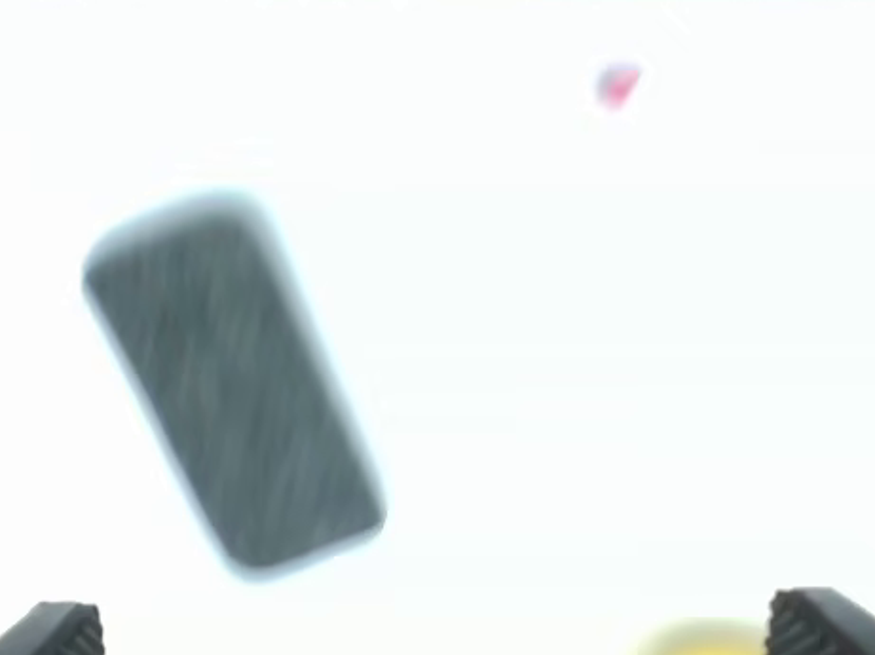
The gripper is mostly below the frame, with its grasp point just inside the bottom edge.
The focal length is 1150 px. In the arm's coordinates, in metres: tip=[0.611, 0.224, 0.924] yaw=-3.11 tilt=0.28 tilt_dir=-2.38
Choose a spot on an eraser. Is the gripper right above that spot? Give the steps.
Eraser: at (234, 382)
Going straight down, the gripper lands at: (267, 311)
Offset right in the picture ~ -0.010 m
Offset up in the picture ~ -0.019 m
Picture right, in the arm's axes = (cos(yaw), sin(yaw)) = (cos(-3.11), sin(-3.11)) = (-1.000, -0.032)
Picture up, in the arm's axes = (-sin(yaw), cos(yaw)) = (0.032, -1.000)
Move = offset right * picture right + offset up * picture up = -0.010 * (-1.000, -0.032) + (-0.019) * (0.032, -1.000) = (0.009, 0.019) m
New position = tip + move = (0.611, 0.224) + (0.009, 0.019) = (0.620, 0.243) m
Distance to move = sqrt(0.009**2 + 0.019**2) = 0.021 m
Lined up (within 0.02 m)? 0.021 >= 0.02, so no
